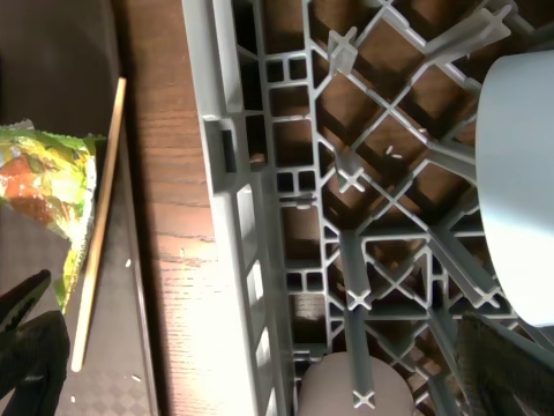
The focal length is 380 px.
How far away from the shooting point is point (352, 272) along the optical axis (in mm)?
186

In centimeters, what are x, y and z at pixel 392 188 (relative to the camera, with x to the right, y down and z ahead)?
(7.2, -1.2, 23.5)

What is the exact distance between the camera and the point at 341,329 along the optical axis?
0.254 m

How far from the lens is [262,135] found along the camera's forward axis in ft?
0.768

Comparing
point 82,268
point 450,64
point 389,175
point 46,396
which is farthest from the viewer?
point 82,268

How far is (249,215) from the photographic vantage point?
0.185 m

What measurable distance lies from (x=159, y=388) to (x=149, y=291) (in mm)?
87

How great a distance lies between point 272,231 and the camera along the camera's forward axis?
226 mm

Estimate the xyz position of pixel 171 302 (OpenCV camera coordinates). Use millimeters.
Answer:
(-81, 72, 285)

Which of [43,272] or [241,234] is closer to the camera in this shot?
[241,234]

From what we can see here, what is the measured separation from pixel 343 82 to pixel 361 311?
0.145 meters

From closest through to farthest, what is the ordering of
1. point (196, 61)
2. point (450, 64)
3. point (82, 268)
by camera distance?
point (196, 61) < point (450, 64) < point (82, 268)

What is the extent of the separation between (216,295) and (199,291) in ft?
0.044

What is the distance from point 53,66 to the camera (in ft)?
0.825

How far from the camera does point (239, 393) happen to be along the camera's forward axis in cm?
29.7

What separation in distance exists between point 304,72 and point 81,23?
0.153 meters

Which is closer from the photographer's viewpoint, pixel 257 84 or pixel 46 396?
pixel 46 396

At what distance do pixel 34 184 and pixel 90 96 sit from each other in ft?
0.231

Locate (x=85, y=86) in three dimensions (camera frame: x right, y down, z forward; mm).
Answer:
(-131, -84, 252)

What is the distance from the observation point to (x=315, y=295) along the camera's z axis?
10.31 inches

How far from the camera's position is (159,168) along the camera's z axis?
261 mm

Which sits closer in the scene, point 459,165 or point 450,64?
point 459,165

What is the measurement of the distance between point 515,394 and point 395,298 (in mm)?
179
